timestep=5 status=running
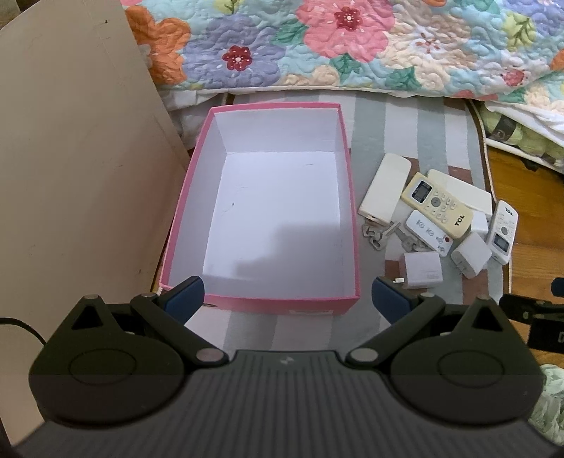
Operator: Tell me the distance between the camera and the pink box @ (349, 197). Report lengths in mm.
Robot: Depth: 304 millimetres.
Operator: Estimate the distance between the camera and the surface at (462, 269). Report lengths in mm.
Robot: The surface at (462, 269) sits about 333 millimetres away.
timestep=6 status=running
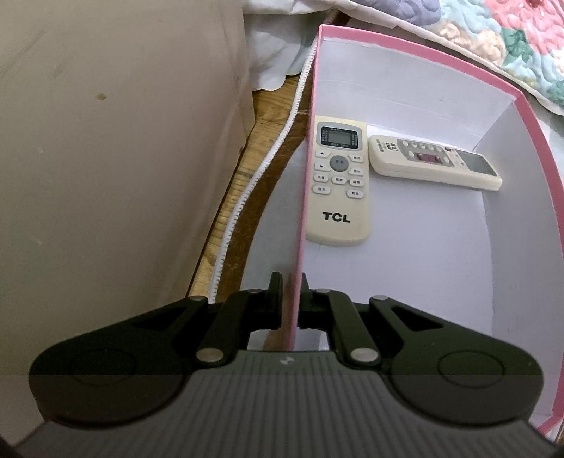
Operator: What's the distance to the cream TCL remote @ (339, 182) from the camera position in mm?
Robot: Close to 207 millimetres.
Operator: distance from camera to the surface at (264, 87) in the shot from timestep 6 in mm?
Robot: It's about 267 millimetres away.
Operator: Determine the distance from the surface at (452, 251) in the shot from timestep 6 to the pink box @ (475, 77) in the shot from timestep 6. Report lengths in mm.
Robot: I'd say 159 millimetres.
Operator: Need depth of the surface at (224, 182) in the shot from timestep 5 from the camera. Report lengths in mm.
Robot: Its depth is about 433 millimetres.
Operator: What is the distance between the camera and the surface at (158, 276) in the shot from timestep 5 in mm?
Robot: 365 millimetres, roughly.
